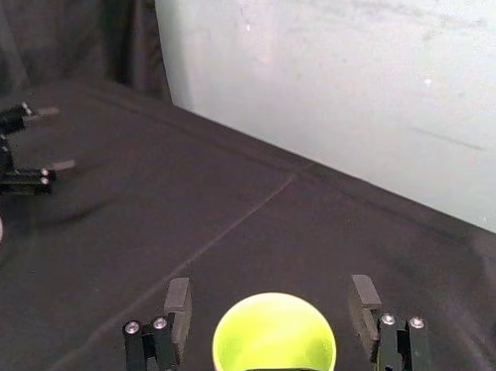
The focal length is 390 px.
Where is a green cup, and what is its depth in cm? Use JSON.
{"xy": [273, 329], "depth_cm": 24.9}
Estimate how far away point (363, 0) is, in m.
0.65
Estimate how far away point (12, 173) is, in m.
0.35
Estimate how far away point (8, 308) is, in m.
0.34
